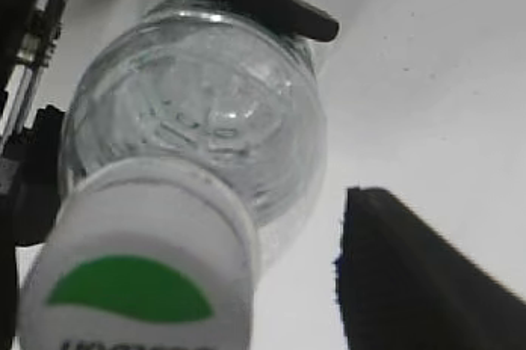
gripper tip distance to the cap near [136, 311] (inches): 1
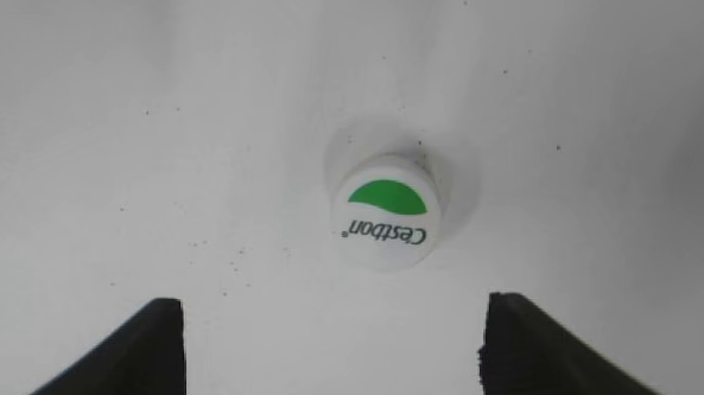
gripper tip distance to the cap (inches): 2
